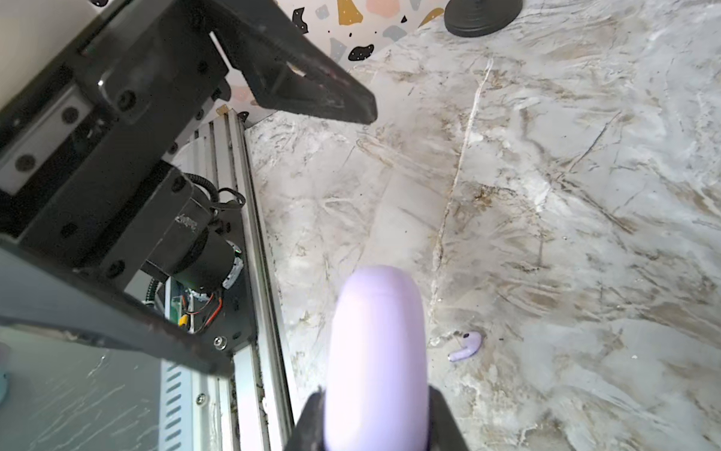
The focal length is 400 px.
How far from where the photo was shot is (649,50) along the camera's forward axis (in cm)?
43.1

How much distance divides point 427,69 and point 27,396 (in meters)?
0.638

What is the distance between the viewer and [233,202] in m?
0.558

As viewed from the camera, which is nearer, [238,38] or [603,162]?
[238,38]

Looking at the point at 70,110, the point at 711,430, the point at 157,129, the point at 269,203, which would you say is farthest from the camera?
the point at 269,203

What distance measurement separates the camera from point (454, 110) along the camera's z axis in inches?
19.63

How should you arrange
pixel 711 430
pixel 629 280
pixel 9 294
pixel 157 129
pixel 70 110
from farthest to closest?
1. pixel 629 280
2. pixel 711 430
3. pixel 157 129
4. pixel 70 110
5. pixel 9 294

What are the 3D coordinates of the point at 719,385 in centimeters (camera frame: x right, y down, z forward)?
(24.5, 10.1, 27.8)

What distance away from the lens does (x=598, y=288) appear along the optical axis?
33.6 cm

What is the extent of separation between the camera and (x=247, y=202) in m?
0.555

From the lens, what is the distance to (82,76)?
0.449 feet

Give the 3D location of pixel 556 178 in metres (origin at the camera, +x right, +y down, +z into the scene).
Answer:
(0.199, -0.046, 0.398)

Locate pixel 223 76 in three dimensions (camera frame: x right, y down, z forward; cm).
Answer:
(-6.4, -6.6, 18.4)

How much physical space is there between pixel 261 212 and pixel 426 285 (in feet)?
0.825

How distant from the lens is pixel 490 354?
344mm

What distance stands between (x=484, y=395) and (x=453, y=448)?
0.923 ft

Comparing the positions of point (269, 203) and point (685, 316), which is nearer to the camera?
point (685, 316)

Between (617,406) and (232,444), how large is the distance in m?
0.322

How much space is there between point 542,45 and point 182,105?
48.5 cm

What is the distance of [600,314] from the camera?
0.326 metres

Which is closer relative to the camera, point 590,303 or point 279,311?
point 590,303

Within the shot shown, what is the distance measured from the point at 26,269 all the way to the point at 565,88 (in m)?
0.497

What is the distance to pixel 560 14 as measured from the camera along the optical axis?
0.515m
